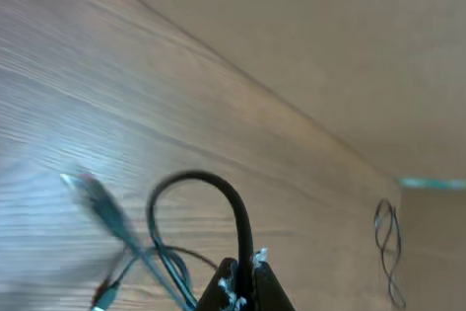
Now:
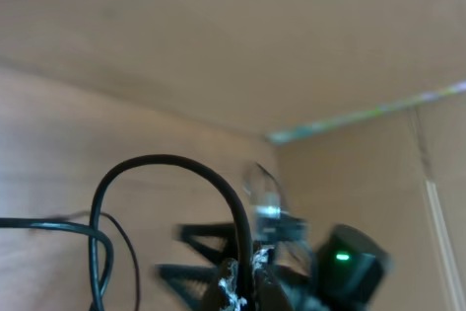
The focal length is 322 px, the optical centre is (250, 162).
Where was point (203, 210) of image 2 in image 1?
[341, 231]
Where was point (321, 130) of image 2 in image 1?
[459, 188]
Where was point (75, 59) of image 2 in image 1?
[303, 89]
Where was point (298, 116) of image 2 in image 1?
[446, 170]
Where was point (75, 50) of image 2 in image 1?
[309, 84]
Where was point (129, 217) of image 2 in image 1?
[296, 221]
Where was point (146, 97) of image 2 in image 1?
[329, 125]
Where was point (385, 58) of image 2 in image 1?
out of view
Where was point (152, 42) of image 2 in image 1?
[371, 91]
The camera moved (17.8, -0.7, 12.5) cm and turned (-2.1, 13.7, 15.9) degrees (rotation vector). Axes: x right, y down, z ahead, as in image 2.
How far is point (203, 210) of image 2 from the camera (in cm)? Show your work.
Same point in image 1: (341, 231)
Lens distortion: small
Without the rotation = (341, 231) rotated by (2.1, -13.7, -15.9) degrees = (275, 200)
Shift in x = 275 - 203 = 72 px
Pixels from centre = 275 - 250 = 25 px
Depth = (focal length * move right - pixels from centre * move ahead) / shift = (322 * 17.8 - 25 * 12.5) / 72 = (5731.6 - 312.5) / 72 = 5419.1 / 72 = 75.3 cm
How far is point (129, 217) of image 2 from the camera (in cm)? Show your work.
Same point in image 1: (296, 221)
Lens distortion: small
Without the rotation = (296, 221) rotated by (2.1, -13.7, -15.9) degrees = (232, 204)
Shift in x = 232 - 129 = 103 px
Pixels from centre = 232 - 250 = -18 px
Depth = (focal length * move right - pixels from centre * move ahead) / shift = (322 * 17.8 - (-18) * 12.5) / 103 = (5731.6 - (-225)) / 103 = 5956.6 / 103 = 57.8 cm
